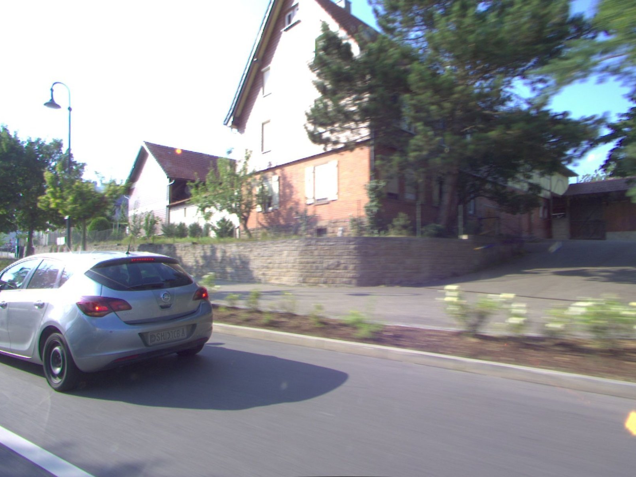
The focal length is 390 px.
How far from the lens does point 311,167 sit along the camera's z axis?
1848cm

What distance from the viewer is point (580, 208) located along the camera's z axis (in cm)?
3391

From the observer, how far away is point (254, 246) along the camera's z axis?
16483 mm

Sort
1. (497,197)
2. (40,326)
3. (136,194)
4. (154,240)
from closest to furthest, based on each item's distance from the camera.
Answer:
(40,326), (497,197), (154,240), (136,194)

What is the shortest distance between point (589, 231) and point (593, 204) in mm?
2292

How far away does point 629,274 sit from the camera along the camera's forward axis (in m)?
11.9

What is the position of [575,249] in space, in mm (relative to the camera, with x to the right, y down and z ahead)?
(13041, 540, 18998)

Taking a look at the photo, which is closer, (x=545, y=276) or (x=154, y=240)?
(x=545, y=276)

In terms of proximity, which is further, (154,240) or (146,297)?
(154,240)

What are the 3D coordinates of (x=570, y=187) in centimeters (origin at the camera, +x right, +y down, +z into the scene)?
(2305, -452, 3436)

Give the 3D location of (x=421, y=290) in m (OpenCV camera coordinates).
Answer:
(3.21, 1.53, 11.82)

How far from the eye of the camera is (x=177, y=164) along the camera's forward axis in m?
34.6

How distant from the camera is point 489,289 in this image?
37.2 feet

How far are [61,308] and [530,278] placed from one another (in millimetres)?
12515

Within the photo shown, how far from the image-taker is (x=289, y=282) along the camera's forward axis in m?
14.6

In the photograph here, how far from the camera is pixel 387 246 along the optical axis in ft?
43.6

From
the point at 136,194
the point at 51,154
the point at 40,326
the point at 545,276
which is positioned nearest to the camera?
the point at 40,326

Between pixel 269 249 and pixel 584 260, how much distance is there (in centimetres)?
1279

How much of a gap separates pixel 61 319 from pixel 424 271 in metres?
11.1

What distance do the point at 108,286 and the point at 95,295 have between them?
162 millimetres

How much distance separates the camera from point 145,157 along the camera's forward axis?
3746 cm

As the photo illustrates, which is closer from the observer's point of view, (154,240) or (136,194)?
(154,240)

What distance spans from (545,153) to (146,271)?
1247 centimetres
